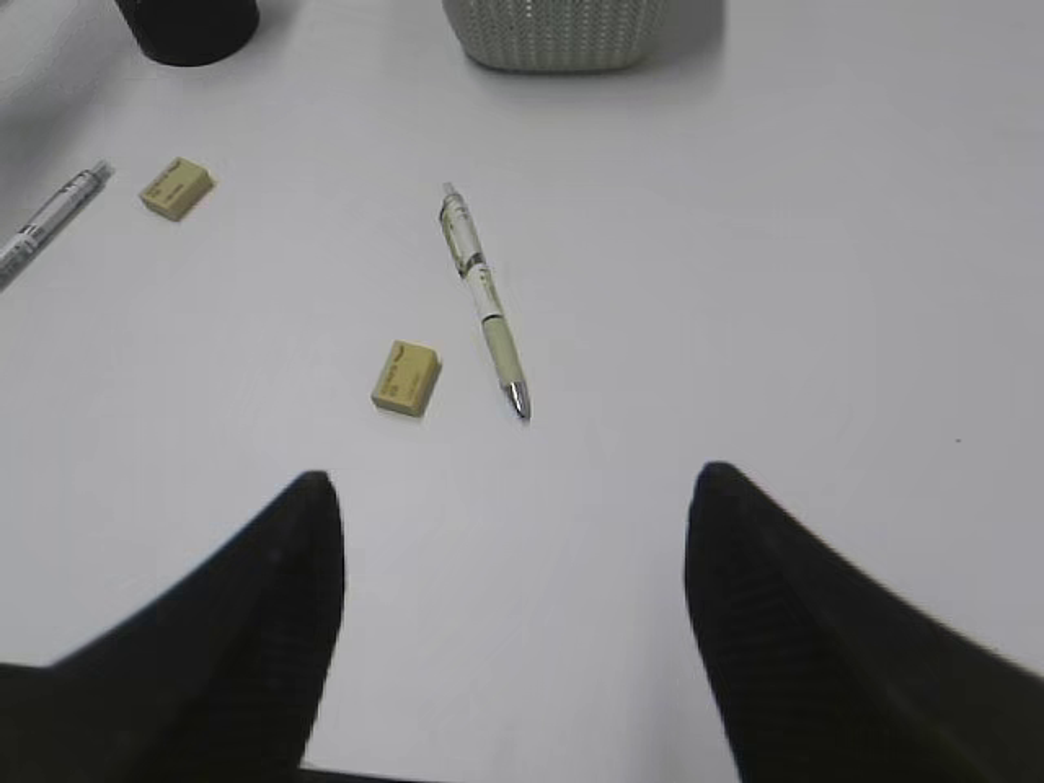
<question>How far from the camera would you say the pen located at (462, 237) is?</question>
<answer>0.416 m</answer>
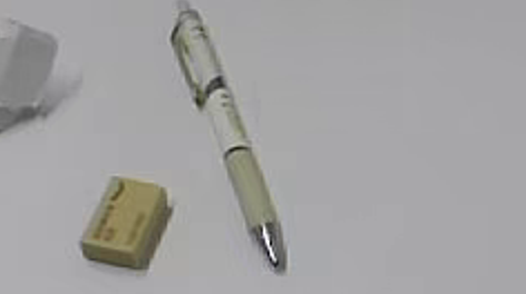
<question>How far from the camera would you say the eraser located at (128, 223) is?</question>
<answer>0.400 m</answer>
